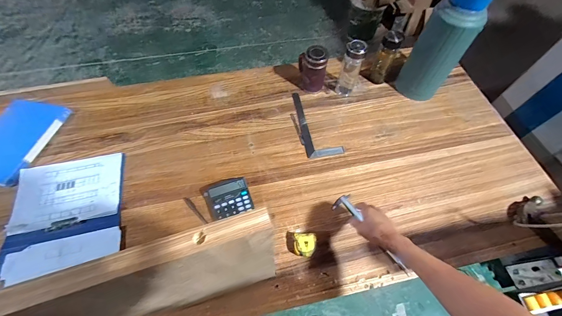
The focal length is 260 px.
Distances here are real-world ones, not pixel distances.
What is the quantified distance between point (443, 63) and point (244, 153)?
2.390 ft

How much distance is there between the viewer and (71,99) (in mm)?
984

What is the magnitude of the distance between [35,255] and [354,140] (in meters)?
1.010

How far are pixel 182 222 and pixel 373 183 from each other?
59.9 centimetres

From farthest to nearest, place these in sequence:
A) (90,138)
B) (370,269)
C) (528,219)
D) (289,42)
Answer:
1. (289,42)
2. (90,138)
3. (528,219)
4. (370,269)

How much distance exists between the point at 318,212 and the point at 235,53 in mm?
1946

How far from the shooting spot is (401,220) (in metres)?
0.789

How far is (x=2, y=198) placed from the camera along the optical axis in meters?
0.789

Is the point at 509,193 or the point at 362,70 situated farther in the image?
the point at 362,70

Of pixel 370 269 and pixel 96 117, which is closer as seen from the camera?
pixel 370 269

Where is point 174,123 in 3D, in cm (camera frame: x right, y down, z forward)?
(-38.3, -12.3, 93.0)

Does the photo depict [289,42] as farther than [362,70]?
Yes

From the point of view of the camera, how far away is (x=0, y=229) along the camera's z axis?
2.467ft

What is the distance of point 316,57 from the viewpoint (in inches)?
35.63

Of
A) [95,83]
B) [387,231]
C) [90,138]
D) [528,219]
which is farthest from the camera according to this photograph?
[95,83]

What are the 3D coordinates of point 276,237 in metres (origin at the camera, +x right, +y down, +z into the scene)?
(-0.014, 0.227, 0.735)

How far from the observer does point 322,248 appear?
2.418ft

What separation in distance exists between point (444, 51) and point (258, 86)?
648 millimetres

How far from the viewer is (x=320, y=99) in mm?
1002

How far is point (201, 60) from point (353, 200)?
6.488ft

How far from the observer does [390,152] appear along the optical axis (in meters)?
0.923

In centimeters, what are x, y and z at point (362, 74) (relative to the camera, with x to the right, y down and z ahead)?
(33.3, -34.2, 106.1)

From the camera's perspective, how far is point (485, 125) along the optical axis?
1.001m
